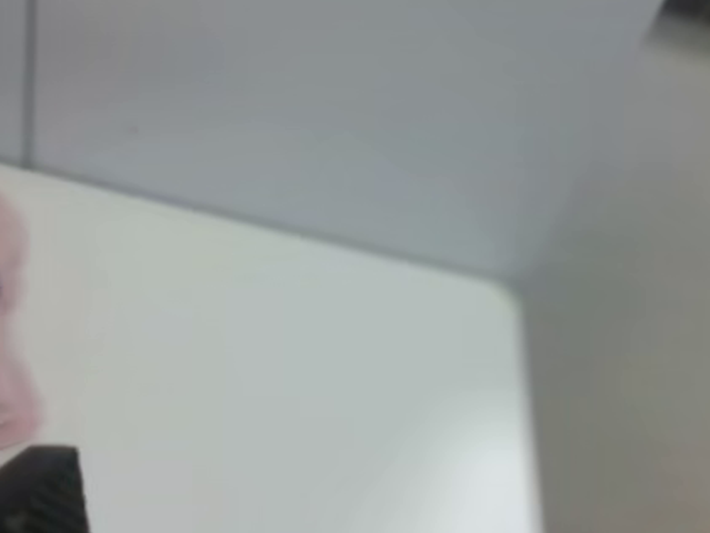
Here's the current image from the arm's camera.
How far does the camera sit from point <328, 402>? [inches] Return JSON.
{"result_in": 26}

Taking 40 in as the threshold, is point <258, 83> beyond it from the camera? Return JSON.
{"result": false}

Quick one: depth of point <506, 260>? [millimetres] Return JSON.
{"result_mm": 779}

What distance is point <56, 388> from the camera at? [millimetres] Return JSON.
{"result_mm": 616}

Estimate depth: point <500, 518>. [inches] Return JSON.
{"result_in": 25}

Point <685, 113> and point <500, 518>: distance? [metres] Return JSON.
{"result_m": 0.33}

